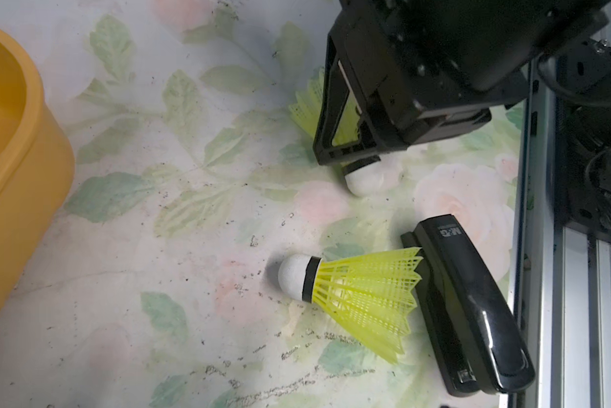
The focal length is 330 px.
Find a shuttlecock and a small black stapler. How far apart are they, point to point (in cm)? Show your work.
Shuttlecock: pixel (361, 287), depth ≈ 18.1 cm
Small black stapler: pixel (481, 354), depth ≈ 17.8 cm
Gap in the image plane ≈ 7.3 cm
Depth gap = 18.1 - 17.8 = 0.3 cm
Total distance = √(gap in the image plane² + depth gap²) = √(7.3² + 0.3²) = 7.3 cm
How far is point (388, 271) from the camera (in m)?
0.18
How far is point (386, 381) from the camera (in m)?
0.20
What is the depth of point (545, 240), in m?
0.25
